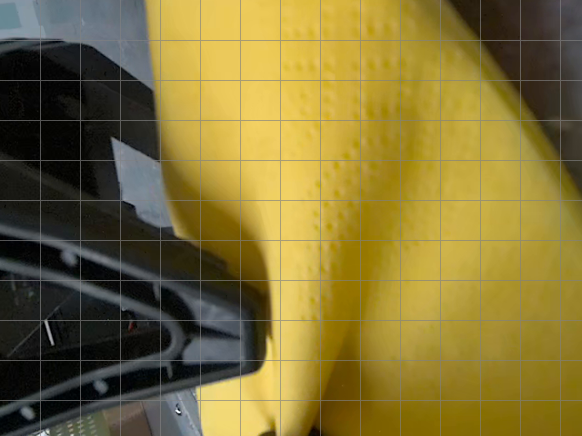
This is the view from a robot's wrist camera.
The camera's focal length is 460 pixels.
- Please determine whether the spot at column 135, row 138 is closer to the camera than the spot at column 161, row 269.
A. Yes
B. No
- B.
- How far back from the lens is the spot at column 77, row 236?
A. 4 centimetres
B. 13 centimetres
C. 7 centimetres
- C.
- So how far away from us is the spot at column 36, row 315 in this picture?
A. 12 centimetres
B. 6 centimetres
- A.
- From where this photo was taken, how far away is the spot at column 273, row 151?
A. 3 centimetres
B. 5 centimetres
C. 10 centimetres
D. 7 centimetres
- D.
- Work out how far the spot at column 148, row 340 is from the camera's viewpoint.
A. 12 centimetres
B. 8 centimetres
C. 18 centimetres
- B.
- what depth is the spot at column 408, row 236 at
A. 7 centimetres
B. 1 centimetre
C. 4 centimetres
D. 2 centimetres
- A.
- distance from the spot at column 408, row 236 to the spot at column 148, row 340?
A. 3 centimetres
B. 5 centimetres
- B.
